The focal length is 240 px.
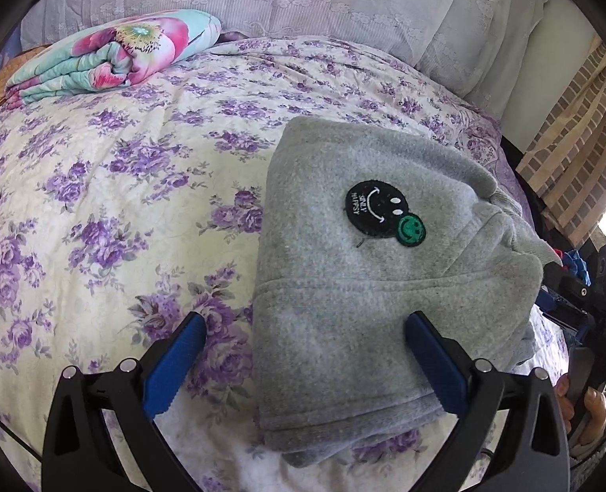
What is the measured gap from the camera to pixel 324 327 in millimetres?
95

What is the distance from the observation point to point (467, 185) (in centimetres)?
14.4

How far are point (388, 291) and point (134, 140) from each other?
0.797 feet

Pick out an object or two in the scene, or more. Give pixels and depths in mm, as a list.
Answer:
- smooth printed cotton bedspread (122, 193): 138 mm

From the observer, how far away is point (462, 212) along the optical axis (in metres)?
0.128

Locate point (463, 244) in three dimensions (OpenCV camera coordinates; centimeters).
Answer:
(9.4, -0.1, 12.0)

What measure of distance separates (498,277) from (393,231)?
8.2 centimetres

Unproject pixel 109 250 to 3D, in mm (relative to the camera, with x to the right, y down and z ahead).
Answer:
(-116, 3, 112)

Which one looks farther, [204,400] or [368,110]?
[368,110]

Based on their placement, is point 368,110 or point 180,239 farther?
point 368,110

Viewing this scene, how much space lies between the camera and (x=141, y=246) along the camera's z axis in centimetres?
12.3

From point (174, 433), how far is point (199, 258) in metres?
0.097

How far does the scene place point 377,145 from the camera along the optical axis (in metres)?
0.148

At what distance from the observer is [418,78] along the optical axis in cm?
53.6

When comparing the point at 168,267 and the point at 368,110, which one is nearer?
the point at 168,267

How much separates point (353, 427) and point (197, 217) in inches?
5.82

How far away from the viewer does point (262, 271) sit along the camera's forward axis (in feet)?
0.363

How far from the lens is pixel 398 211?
12.5 centimetres
